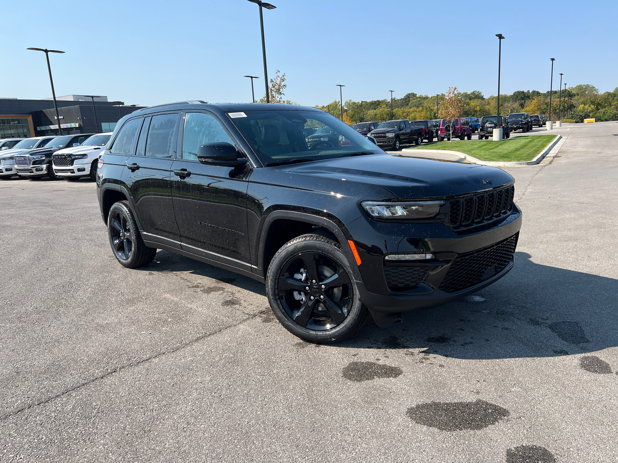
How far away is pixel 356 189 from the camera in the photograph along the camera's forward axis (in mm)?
3102

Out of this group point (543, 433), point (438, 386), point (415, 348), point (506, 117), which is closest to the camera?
point (543, 433)

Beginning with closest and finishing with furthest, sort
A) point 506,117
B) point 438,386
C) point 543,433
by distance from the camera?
point 543,433
point 438,386
point 506,117

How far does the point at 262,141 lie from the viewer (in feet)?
13.1

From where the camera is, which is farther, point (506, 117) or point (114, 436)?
point (506, 117)

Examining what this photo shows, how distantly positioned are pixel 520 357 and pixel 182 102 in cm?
378

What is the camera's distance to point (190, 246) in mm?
4523

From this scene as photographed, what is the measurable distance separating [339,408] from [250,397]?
0.55 metres

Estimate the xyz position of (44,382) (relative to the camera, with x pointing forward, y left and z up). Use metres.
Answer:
(3.10, 1.77, -1.01)

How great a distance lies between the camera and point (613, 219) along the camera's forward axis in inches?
284

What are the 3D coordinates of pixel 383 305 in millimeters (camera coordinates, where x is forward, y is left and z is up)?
(3102, -500, -498)

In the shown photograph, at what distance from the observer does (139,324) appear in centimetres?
404

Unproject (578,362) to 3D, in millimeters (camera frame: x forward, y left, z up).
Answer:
(3094, -1796, -875)

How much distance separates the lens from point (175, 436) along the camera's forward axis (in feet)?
8.14

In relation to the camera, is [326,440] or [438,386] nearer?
[326,440]

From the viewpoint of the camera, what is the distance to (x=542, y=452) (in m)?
2.26

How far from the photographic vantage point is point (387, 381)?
9.80 ft

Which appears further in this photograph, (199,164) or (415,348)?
(199,164)

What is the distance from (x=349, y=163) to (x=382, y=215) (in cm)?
90

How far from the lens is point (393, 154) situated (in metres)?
4.47

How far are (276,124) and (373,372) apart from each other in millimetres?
2361

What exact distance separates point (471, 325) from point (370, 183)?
1551 millimetres

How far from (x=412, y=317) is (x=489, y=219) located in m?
1.07
